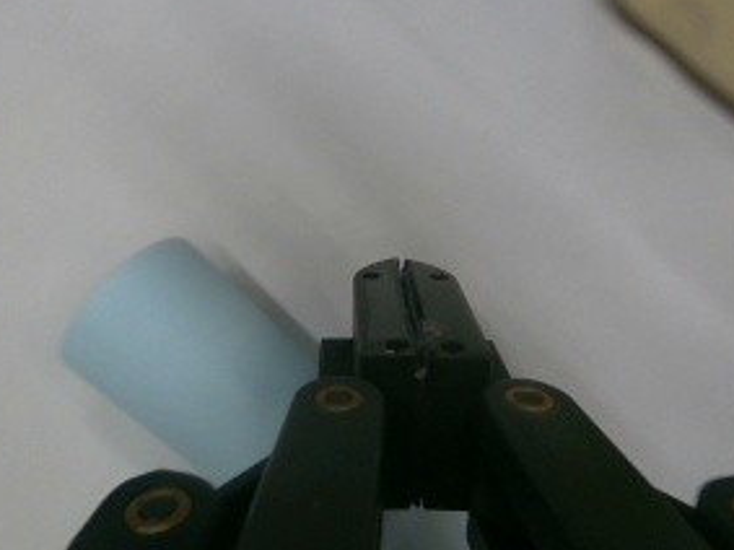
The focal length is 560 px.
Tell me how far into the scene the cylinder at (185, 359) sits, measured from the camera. 11.6 cm
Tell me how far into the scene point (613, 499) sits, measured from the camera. 5.4 cm
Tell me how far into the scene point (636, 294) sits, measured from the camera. 13.3 cm
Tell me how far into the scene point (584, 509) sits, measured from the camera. 5.3 cm
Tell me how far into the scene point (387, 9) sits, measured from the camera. 14.9 cm
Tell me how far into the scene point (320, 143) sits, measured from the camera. 13.5 cm
